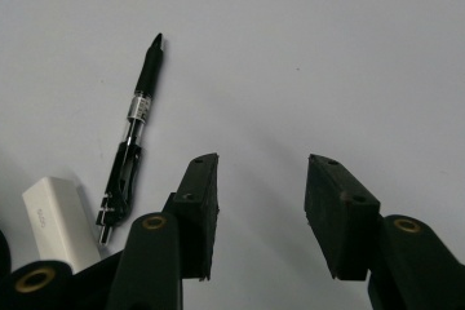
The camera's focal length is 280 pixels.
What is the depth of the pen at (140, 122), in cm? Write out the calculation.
True size: about 13.4 cm
Edge pixels: (104, 245), (162, 49)
Size in the image = sqrt((162 - 104)^2 + (245 - 49)^2) = 204 px
Depth = focal length * true size / size in the image = 280 * 13.4 / 204 = 18.4 cm
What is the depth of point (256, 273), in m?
0.148
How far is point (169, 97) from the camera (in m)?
0.192
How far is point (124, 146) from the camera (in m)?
0.167
